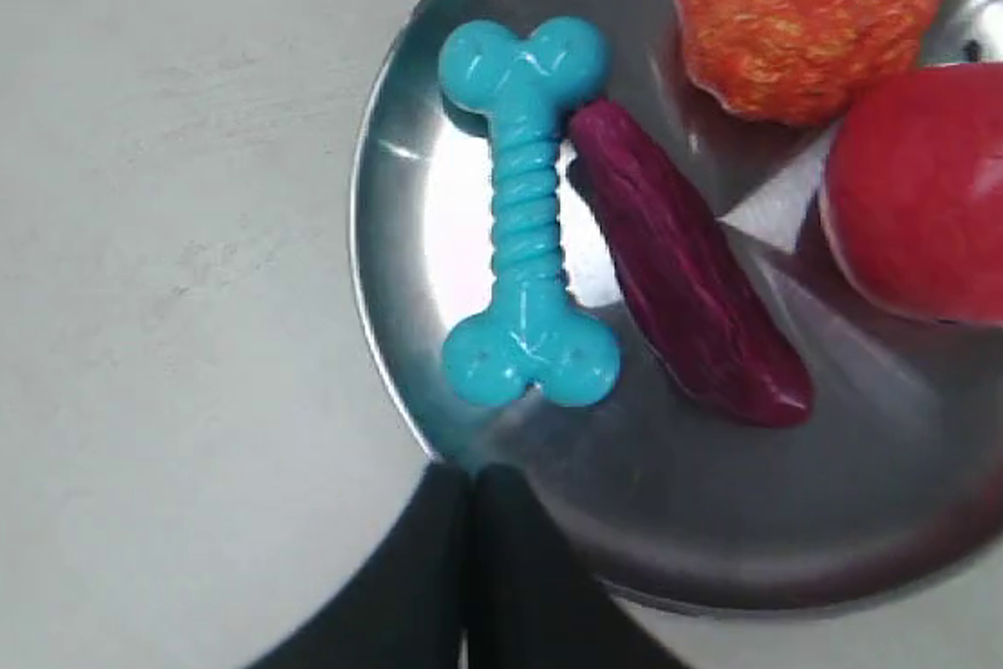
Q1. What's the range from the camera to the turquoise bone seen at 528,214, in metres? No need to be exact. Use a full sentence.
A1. The turquoise bone seen at 528,214 has a depth from the camera of 0.30 m.

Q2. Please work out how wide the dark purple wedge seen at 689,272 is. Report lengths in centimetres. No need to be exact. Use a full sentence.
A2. The dark purple wedge seen at 689,272 is approximately 4 cm in width.

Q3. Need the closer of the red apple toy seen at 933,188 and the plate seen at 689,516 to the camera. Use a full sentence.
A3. Comparing how far the red apple toy seen at 933,188 and the plate seen at 689,516 are from the camera, the nearer is the red apple toy.

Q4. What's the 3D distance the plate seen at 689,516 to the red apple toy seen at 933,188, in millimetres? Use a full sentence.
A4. The Euclidean distance from the plate seen at 689,516 to the red apple toy seen at 933,188 measures 127 mm.

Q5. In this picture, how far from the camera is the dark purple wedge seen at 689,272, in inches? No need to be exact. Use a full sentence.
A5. Along the camera's viewing axis, the dark purple wedge seen at 689,272 is 11 in out.

